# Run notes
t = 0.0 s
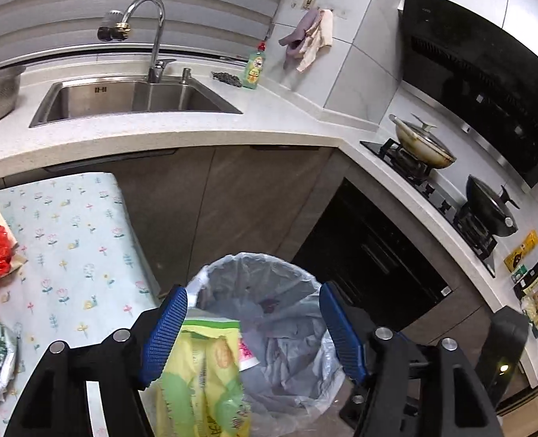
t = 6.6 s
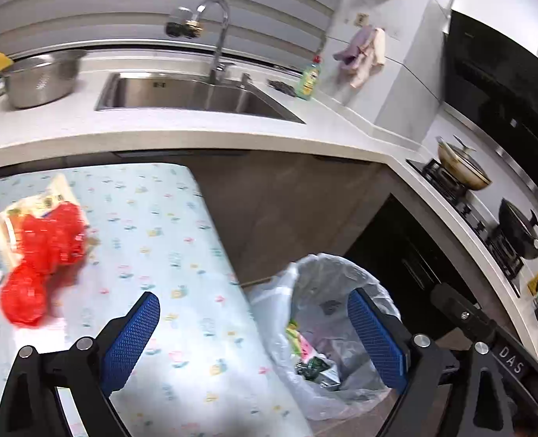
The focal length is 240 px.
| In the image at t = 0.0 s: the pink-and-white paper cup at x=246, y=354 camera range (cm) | 45.0 |
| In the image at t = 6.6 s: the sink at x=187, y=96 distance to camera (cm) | 79.9 |
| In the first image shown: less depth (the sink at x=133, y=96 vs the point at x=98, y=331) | point at x=98, y=331 |
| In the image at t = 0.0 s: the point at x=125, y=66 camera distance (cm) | 67.5 |
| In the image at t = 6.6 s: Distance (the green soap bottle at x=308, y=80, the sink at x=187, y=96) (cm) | 52.3 |
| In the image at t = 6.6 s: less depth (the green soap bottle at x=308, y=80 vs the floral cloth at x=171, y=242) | floral cloth |
